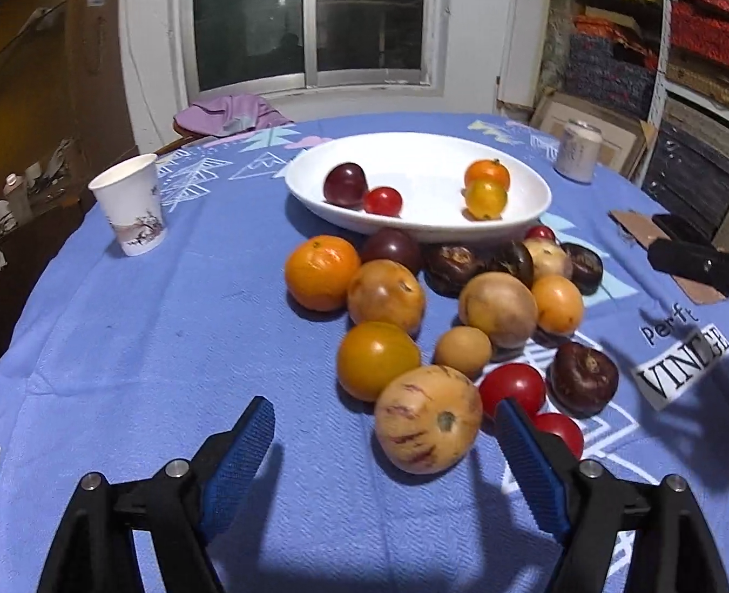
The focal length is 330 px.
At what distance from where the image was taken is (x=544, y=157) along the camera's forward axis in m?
0.47

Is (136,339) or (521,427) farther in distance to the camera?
(136,339)

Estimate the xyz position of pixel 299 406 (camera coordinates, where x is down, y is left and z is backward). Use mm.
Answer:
(53, 32, -155)

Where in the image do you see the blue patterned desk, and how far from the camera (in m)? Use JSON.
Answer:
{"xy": [135, 348], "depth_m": 0.180}

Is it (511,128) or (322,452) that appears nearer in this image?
(322,452)

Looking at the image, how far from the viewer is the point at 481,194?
0.832 ft

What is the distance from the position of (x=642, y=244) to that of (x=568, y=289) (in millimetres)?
214

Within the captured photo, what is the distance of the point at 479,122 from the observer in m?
0.61

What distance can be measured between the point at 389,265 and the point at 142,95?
4.879ft

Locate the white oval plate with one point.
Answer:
(530, 202)

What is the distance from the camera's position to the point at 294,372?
17.1 centimetres

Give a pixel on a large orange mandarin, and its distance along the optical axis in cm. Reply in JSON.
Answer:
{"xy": [323, 273], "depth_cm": 18.5}

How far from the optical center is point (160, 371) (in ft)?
0.55

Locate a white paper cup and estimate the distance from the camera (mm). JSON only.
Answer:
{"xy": [130, 211], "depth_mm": 240}

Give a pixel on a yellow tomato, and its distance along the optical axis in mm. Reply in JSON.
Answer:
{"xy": [378, 359], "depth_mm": 138}

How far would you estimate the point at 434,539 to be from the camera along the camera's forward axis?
0.10 meters

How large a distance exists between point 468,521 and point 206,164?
543mm

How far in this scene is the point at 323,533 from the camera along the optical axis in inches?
4.26

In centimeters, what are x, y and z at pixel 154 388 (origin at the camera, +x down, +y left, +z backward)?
(5.1, 12.2, -15.9)

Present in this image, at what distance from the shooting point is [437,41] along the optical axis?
1188 millimetres

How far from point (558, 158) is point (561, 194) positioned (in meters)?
0.11

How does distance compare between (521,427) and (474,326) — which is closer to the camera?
(521,427)
